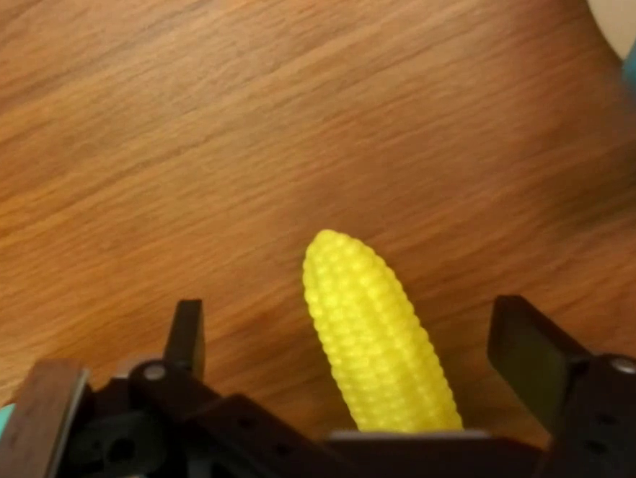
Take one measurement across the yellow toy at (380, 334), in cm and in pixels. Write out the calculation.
True size: about 3.1 cm
Endpoints: (326, 357), (419, 319)
Apparent size = sqrt((419 - 326)^2 + (357 - 319)^2) = 100 px
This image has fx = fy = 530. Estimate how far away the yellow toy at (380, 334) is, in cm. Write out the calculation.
Depth = focal length * true size / apparent size = 530 * 3.1 / 100 = 16.4 cm
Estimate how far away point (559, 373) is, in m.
0.127
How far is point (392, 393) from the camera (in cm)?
15.8
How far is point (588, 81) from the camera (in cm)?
17.0
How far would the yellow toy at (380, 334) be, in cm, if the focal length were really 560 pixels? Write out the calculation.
Depth = focal length * true size / apparent size = 560 * 3.1 / 100 = 17.4 cm
